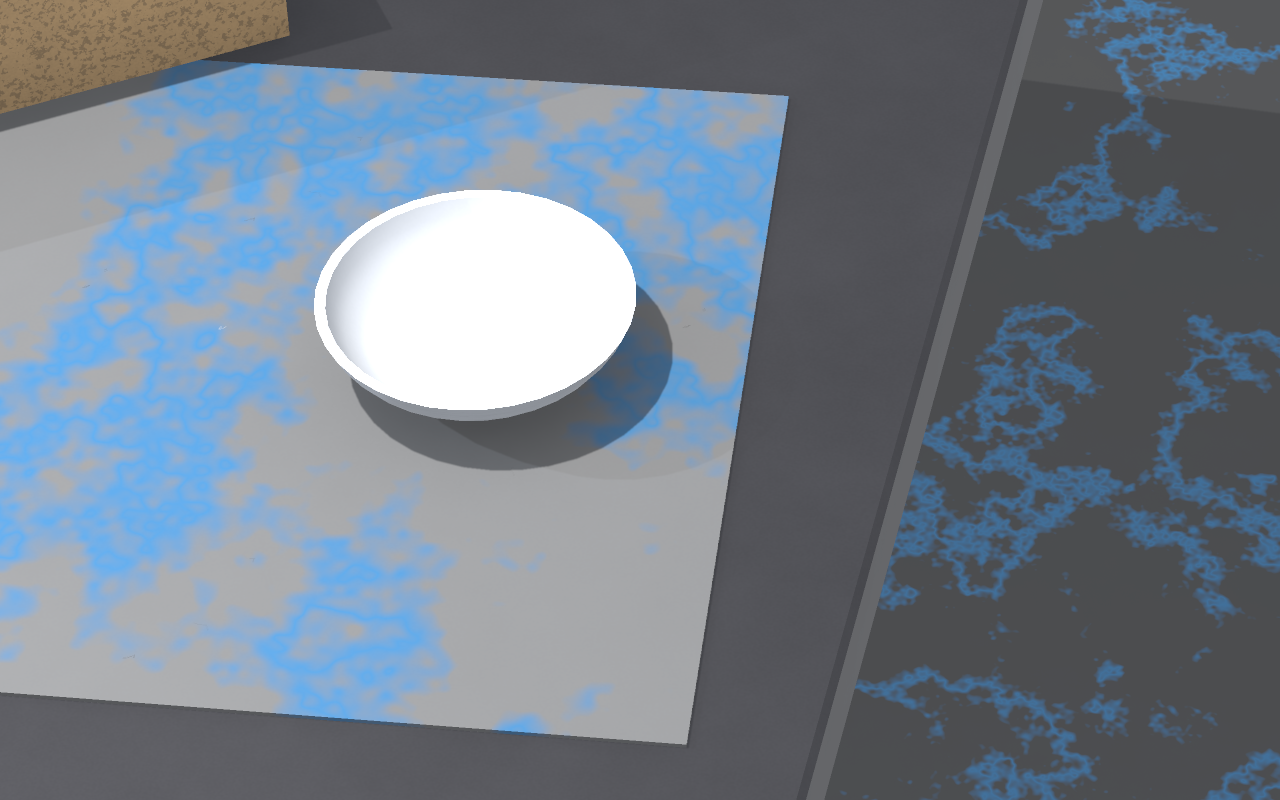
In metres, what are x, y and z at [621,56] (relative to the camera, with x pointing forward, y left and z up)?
(1.344, 0.005, 0.099)

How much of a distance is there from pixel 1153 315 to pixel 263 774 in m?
1.509

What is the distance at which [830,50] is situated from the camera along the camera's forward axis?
4.409ft

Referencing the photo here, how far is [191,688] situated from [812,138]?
0.261 meters

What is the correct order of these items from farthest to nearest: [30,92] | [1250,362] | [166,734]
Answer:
[1250,362] > [30,92] > [166,734]

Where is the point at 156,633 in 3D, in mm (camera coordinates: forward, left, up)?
(1185, 122, -59)

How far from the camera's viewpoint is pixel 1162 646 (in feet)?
7.962

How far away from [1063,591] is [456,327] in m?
1.236

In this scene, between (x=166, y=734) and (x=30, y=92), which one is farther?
(x=30, y=92)

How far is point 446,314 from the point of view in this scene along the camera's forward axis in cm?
126.1

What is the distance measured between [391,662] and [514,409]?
0.262 feet

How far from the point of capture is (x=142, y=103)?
1334 millimetres

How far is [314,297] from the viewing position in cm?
127.3

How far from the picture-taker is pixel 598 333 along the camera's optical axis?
124.6 centimetres

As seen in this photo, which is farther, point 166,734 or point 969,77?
point 969,77

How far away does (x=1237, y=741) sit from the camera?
2.379 m

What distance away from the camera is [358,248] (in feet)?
4.131
